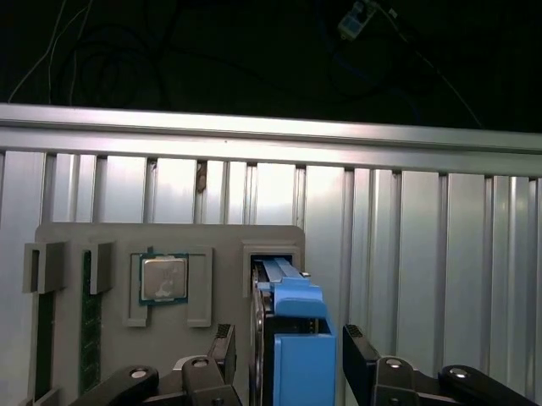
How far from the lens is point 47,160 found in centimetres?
26.5

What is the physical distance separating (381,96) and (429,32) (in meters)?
0.280

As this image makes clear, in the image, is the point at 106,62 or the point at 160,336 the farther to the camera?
the point at 106,62

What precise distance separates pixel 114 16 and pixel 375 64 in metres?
0.850

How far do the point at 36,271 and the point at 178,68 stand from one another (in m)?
0.955

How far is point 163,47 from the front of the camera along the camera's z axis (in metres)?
1.051

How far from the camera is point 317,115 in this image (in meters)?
1.050

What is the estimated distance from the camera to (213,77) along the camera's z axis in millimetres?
1049

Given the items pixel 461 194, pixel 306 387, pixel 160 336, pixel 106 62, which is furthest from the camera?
pixel 106 62

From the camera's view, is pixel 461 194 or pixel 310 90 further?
pixel 310 90

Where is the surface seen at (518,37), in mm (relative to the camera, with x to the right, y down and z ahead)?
(824, -566, 1103)

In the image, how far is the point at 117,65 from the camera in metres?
1.043

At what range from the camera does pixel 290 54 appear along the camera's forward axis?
3.498ft

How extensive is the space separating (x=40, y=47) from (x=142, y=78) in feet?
1.152

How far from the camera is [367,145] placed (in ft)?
0.904

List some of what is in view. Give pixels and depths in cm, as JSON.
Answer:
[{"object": "grey parts holder", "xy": [169, 241], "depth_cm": 25.5}, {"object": "processor chip", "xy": [163, 280], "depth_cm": 24.6}, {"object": "ribbed aluminium table", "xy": [423, 254], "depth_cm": 27.4}, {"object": "disk", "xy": [291, 291], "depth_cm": 11.3}]

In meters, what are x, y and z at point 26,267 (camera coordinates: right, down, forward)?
(-0.169, 0.042, 0.229)

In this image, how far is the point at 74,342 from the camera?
25.1cm
